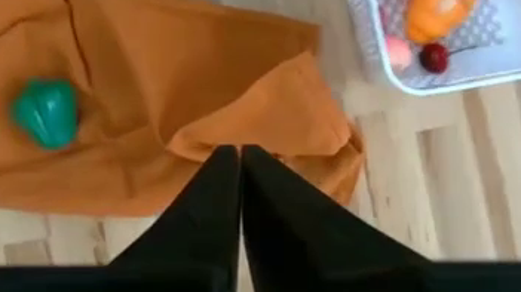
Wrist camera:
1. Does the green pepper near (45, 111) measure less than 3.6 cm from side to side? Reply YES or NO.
NO
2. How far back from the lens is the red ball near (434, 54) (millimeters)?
373 mm
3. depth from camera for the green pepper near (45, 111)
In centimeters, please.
36.6 cm
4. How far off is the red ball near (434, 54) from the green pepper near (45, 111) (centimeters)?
30.2 cm
